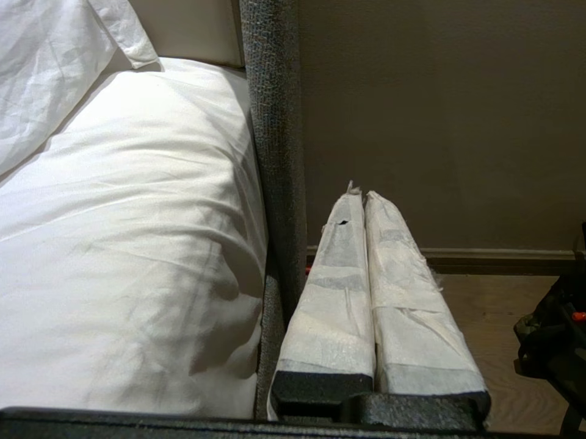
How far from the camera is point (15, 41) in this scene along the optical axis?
36.3cm

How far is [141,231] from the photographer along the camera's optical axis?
0.936 feet

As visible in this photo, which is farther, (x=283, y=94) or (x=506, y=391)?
(x=506, y=391)

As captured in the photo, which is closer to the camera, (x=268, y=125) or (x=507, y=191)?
(x=268, y=125)

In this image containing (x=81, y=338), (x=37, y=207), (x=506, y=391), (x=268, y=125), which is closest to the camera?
(x=81, y=338)

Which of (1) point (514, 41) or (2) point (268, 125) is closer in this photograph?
(2) point (268, 125)

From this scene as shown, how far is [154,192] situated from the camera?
31.9 centimetres

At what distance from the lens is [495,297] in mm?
893

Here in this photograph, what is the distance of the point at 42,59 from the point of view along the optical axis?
372mm

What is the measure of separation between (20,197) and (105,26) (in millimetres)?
221

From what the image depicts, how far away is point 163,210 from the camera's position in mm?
308

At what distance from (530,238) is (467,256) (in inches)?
5.77

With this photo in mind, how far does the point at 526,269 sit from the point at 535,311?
0.132 metres

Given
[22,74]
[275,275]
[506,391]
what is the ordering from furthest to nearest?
[506,391]
[275,275]
[22,74]

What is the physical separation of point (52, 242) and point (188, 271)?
0.282 ft

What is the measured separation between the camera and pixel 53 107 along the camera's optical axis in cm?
36.6

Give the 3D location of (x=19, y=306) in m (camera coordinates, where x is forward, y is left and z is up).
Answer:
(0.229, 0.150, -0.048)

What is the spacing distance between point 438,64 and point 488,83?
9.5 cm

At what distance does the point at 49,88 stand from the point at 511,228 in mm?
873

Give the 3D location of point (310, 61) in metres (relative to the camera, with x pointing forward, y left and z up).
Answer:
(0.664, -0.028, 0.262)

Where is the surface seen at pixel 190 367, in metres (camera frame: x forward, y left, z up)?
(0.254, 0.065, -0.093)

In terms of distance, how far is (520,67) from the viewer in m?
0.636

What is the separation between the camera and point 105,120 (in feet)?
1.233
